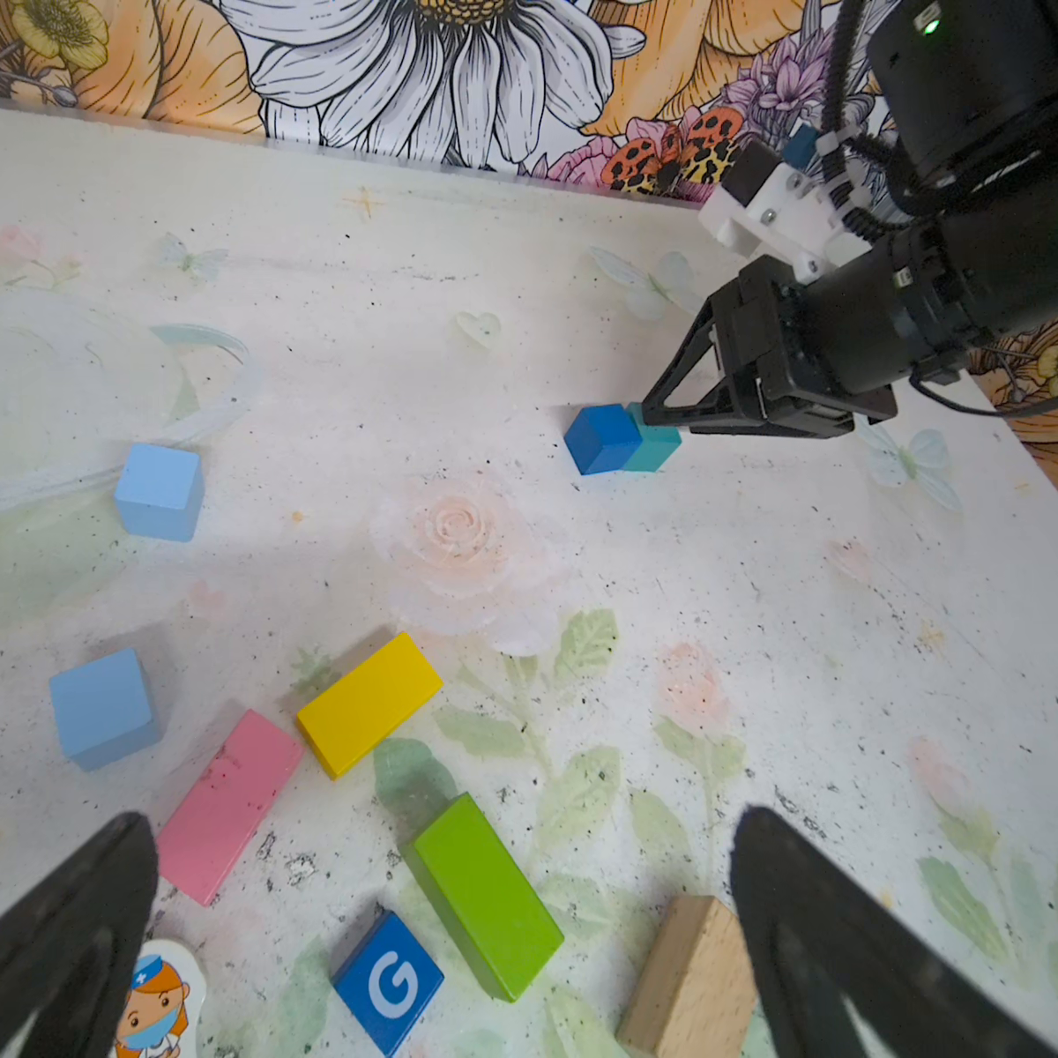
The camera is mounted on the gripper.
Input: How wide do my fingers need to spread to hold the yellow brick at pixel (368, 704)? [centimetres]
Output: 3.2
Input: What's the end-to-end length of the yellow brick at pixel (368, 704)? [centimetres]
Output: 6.2
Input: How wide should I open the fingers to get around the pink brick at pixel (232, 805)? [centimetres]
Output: 3.0
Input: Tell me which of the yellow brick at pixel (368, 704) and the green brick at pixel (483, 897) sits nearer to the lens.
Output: green brick
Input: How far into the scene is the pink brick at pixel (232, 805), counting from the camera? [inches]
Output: 9.0
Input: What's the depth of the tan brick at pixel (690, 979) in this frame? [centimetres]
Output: 22.9
